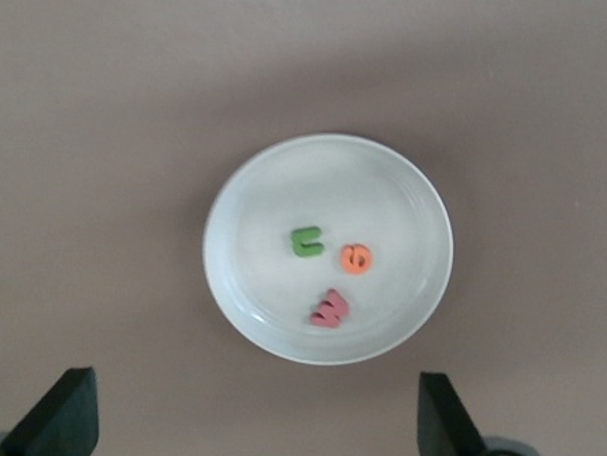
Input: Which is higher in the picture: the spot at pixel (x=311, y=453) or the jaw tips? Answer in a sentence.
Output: In the picture, the jaw tips appear higher than the spot at pixel (x=311, y=453).
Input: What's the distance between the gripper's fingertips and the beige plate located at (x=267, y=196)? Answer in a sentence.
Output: The gap from the gripper tips to the beige plate located at (x=267, y=196) is around 0.283 m.
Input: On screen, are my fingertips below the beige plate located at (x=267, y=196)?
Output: Yes.
